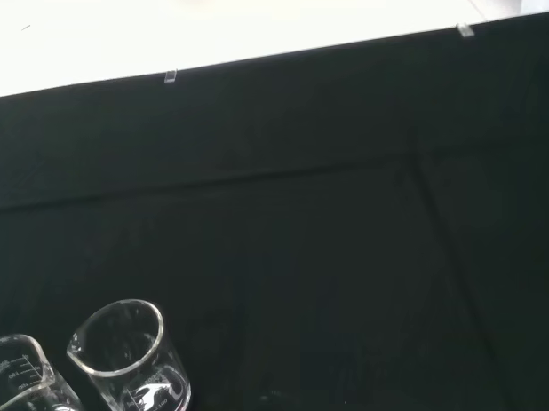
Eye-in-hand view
[INFO] 3D distance between point (274, 229) and point (234, 229): 4.6 cm
[INFO] depth at point (321, 406): 44.2 cm
[INFO] point (27, 34) observed depth: 219.2 cm
[INFO] dist point (520, 289) to point (321, 406): 21.3 cm
[INFO] point (482, 349) distance from viewpoint: 46.1 cm
[INFO] point (100, 227) camera range: 65.0 cm
